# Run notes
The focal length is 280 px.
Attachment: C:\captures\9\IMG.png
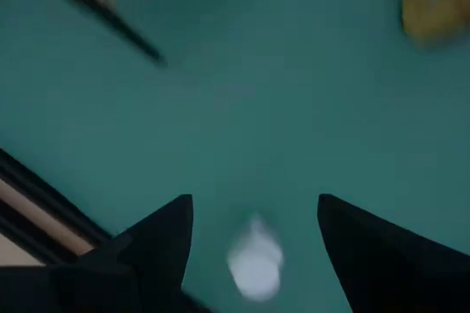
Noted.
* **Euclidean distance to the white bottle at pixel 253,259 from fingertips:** 242mm
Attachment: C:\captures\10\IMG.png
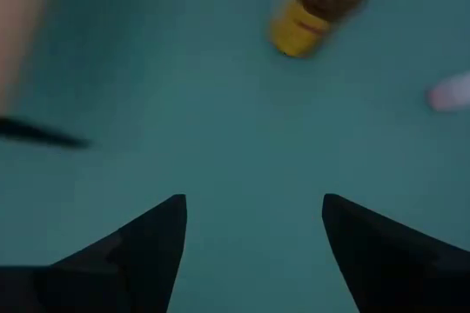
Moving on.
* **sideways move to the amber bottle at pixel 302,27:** 60mm right
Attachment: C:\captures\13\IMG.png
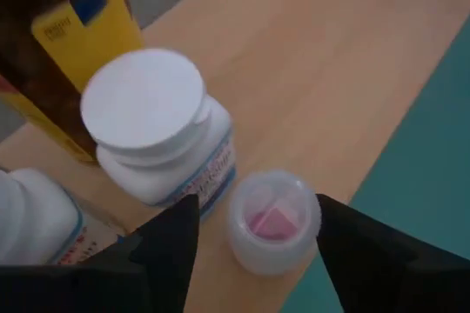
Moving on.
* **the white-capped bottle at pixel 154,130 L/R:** left
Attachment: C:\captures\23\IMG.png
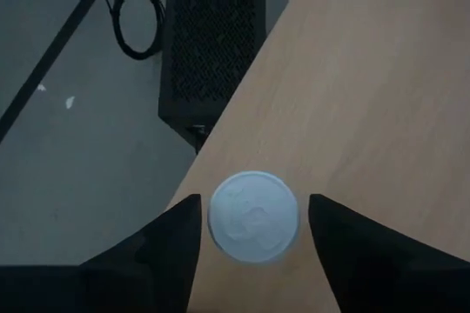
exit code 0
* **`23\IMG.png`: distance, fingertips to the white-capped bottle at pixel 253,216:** 10mm
